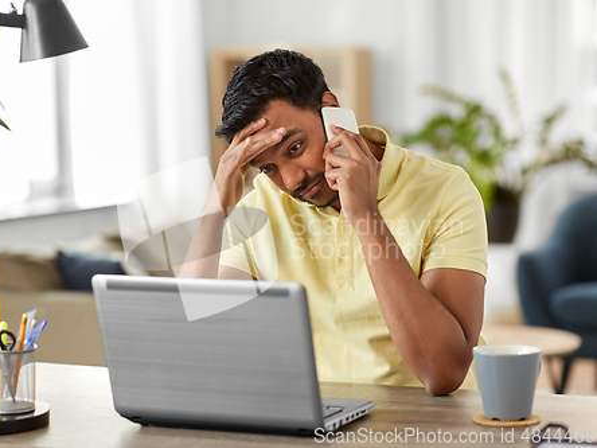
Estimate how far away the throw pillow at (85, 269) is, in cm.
570.2
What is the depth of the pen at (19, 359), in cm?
290.1
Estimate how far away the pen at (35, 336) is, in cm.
292.0
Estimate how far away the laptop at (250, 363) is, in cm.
275.2
